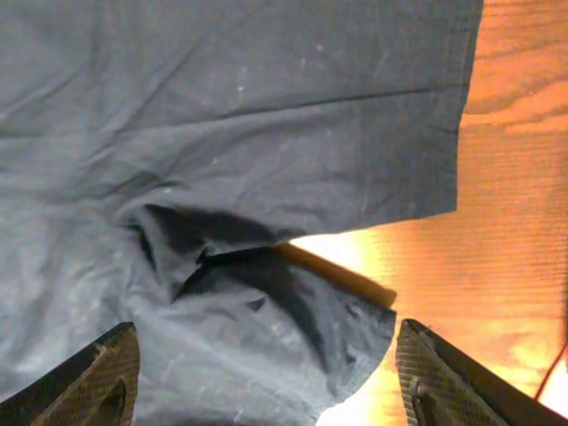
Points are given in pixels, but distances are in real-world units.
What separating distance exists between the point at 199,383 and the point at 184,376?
0.055ft

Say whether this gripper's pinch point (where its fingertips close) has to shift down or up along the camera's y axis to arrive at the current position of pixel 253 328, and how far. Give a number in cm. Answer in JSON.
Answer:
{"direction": "down", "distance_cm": 6.4}

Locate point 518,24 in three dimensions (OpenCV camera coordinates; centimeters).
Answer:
(16.1, -12.9, 26.8)

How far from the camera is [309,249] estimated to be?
324mm

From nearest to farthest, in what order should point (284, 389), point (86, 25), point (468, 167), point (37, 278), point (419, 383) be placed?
point (419, 383)
point (86, 25)
point (468, 167)
point (37, 278)
point (284, 389)

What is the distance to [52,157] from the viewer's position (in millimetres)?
293

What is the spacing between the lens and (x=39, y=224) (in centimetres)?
31.1

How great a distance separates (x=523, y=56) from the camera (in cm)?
27.5

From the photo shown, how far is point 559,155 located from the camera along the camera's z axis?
30.0 centimetres

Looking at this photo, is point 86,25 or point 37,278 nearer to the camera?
point 86,25

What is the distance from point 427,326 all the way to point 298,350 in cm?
11.9

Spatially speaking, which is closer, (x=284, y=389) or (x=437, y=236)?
(x=437, y=236)

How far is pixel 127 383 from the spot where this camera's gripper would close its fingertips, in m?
0.03

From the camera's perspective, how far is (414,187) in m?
0.31

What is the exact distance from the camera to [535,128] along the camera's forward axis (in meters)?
0.29

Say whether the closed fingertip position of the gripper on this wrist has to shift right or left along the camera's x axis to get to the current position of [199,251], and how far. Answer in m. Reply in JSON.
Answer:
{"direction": "left", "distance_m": 0.061}

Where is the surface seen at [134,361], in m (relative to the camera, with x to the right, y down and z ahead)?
(-0.037, 0.037, 0.093)

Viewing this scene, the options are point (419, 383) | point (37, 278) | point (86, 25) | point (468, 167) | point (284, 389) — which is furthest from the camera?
point (284, 389)

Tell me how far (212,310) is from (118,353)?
254 mm

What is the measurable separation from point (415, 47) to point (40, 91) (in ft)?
0.90

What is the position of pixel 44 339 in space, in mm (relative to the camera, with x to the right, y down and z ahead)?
(-225, 118, 348)

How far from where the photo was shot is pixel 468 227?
319mm

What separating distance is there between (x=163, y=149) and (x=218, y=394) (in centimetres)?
24.4

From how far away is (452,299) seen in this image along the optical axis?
13.43 inches

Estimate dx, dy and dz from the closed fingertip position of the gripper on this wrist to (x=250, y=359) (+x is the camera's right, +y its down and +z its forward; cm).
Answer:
(-2.6, 9.8, 25.1)

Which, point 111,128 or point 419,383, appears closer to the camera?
point 419,383

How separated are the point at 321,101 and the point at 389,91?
50mm
